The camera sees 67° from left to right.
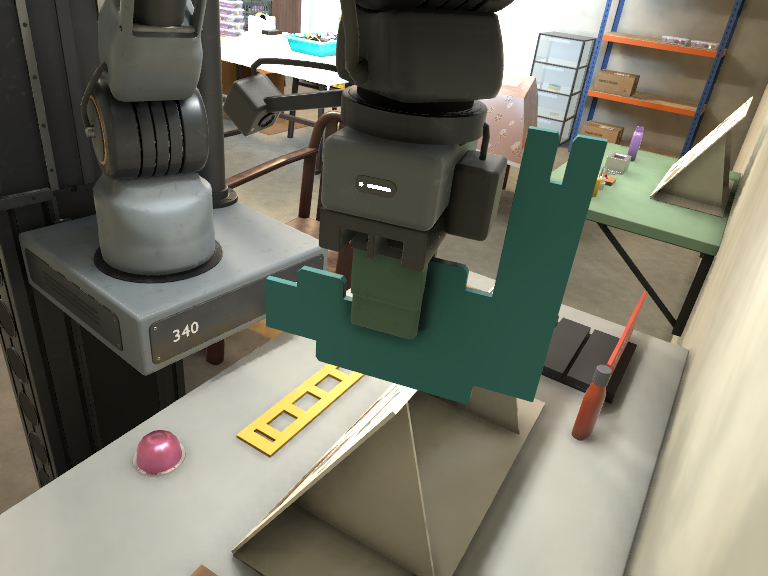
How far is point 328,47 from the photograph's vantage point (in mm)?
3510

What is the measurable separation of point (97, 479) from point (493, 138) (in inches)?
111.57

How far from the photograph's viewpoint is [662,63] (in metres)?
4.830

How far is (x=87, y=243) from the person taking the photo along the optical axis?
0.772m

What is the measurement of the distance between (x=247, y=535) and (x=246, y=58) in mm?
3730

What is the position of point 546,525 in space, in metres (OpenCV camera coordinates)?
(0.178, 0.261, 0.642)

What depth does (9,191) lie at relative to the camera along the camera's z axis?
0.759m

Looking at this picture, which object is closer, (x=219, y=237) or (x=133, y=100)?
(x=133, y=100)

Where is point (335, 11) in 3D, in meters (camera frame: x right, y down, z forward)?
(-0.519, -2.958, 6.255)

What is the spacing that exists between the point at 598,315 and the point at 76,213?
229.4 cm

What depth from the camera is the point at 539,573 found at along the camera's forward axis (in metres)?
0.590

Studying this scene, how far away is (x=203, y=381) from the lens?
1.973 metres

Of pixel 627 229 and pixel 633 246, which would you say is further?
pixel 633 246

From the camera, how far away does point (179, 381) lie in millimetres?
1120

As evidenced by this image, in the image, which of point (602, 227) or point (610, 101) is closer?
point (602, 227)

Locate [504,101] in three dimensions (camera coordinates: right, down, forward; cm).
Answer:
(63.2, -97.8, 306.7)

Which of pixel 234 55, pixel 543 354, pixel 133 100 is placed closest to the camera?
pixel 543 354

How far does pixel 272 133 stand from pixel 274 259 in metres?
4.071

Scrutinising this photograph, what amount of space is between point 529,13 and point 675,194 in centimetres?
417.3

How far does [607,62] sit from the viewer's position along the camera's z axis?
5.041m

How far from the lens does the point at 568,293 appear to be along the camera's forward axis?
278.8 centimetres

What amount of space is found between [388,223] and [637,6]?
5.458m

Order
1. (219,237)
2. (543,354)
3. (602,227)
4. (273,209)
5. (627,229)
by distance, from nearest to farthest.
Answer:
(543,354)
(219,237)
(627,229)
(602,227)
(273,209)
